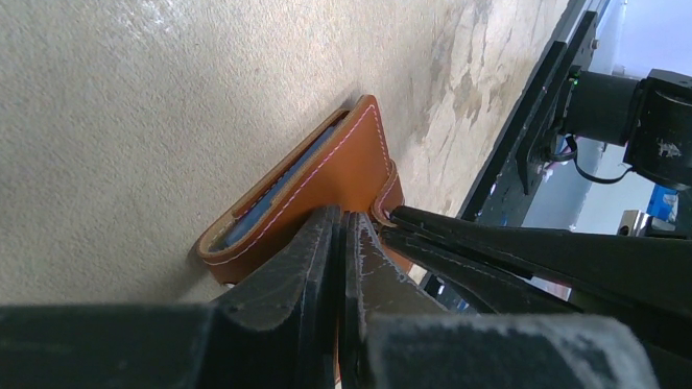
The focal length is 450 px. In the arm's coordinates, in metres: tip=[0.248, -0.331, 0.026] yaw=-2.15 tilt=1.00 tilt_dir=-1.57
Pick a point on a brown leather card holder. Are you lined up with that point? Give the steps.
Brown leather card holder: at (335, 171)
Going straight down, the gripper lands at: (298, 200)
Error right in the picture: about 0.004 m
Error up in the picture: about 0.014 m
Picture right, in the arm's axes = (cos(yaw), sin(yaw)) = (cos(-2.15), sin(-2.15)) = (-0.547, -0.837)
Picture up, in the arm's axes = (-sin(yaw), cos(yaw)) = (0.837, -0.547)
Move = error right * picture right + error up * picture up = 0.004 * (-0.547, -0.837) + 0.014 * (0.837, -0.547) = (0.010, -0.011) m
Target = tip + move = (0.248, -0.331) + (0.010, -0.011) = (0.258, -0.342) m
Length of the move = sqrt(0.010^2 + (-0.011)^2) = 0.015 m
Lined up (within 0.02 m)? 0.015 < 0.02, so yes
